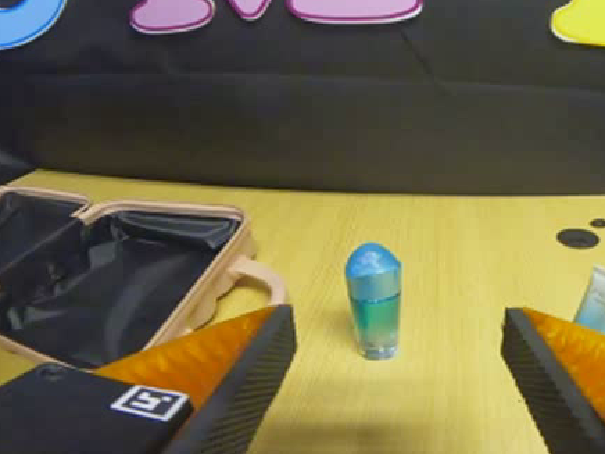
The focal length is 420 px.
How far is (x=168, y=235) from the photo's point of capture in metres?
0.50

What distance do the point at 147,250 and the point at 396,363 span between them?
1.111 feet

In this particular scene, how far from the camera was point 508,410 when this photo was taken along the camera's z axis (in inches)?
10.02

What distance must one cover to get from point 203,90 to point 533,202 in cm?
49.5

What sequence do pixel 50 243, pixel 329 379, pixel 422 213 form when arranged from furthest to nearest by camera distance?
pixel 422 213
pixel 50 243
pixel 329 379

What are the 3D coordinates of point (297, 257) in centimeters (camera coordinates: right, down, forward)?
(-0.6, 4.0, 48.4)

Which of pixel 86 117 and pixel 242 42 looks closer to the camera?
pixel 242 42

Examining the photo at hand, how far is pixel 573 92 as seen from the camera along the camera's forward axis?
0.42 m

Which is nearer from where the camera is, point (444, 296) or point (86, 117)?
point (444, 296)

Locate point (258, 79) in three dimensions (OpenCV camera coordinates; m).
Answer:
(-0.062, -0.207, 0.503)

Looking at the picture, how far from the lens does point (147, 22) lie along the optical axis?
0.47 meters

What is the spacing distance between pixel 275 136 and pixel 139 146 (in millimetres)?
238

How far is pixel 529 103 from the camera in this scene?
44.7 centimetres

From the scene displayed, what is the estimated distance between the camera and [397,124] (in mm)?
510

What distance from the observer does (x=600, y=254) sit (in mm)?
402

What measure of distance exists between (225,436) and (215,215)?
42.0cm

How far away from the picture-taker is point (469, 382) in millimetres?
289
